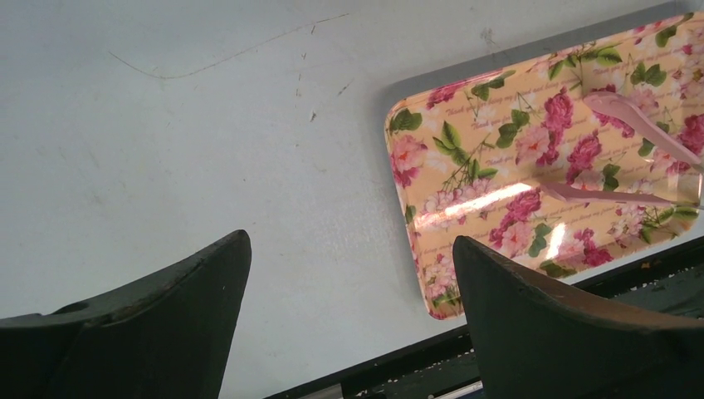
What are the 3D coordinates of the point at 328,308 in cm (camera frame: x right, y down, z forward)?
(-2.4, 10.1, 33.3)

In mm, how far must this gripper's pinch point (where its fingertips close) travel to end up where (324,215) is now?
157

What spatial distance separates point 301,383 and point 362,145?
244mm

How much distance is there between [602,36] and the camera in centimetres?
29.7

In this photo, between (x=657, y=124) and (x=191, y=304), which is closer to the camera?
(x=191, y=304)

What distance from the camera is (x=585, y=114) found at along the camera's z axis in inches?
12.28

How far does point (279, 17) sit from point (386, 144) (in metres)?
0.12

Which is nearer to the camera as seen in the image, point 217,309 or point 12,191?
point 217,309

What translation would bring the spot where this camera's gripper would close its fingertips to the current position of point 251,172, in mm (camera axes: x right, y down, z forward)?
(-79, -40, 133)

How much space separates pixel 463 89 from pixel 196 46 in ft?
0.67

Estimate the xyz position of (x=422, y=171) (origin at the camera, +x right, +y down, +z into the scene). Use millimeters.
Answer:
(58, -24, 304)

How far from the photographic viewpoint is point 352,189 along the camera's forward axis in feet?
0.99

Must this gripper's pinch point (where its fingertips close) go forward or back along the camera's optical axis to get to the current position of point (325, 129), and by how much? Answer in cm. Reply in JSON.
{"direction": "forward", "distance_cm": 13.3}

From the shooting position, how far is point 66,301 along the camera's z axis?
28.8 cm

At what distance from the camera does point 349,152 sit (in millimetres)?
291

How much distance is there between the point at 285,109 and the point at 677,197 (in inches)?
15.65

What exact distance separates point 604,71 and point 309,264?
0.30m

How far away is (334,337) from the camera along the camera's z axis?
344mm

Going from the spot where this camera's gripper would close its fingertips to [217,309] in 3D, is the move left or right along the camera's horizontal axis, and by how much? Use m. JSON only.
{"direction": "left", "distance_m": 0.041}

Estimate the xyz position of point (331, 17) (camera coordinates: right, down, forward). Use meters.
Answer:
(-0.017, -0.133, 0.258)

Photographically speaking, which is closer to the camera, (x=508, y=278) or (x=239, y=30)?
(x=508, y=278)

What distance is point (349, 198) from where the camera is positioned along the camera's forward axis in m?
0.30

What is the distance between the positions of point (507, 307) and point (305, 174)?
21.5 cm

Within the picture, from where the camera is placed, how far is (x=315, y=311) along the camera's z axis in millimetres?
331

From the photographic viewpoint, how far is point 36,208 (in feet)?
0.86

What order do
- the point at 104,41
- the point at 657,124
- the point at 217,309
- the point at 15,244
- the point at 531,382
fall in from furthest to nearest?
the point at 657,124 → the point at 15,244 → the point at 104,41 → the point at 217,309 → the point at 531,382

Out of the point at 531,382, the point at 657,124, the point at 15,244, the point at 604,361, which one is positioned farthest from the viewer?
the point at 657,124
